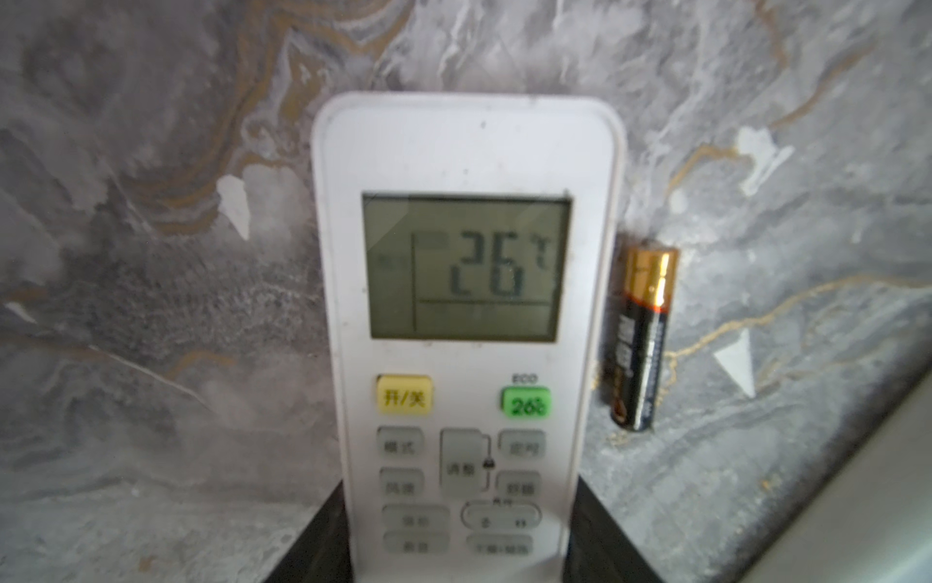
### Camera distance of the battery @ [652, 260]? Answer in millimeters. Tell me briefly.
The battery @ [652, 260] has a depth from the camera of 72 millimeters.

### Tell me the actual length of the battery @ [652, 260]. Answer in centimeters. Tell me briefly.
The overall length of the battery @ [652, 260] works out to 4.3 centimeters.

